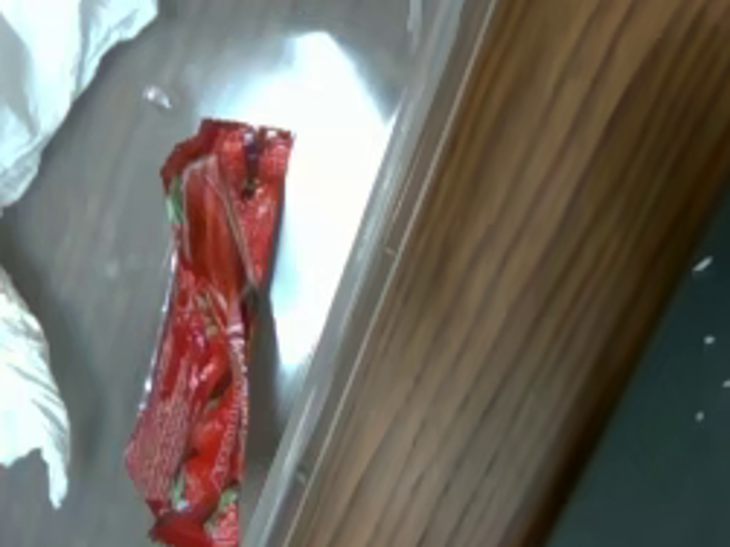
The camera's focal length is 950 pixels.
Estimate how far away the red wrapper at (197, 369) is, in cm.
30.0
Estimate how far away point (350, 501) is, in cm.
33.3
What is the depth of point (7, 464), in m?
0.351
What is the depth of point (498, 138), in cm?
31.3
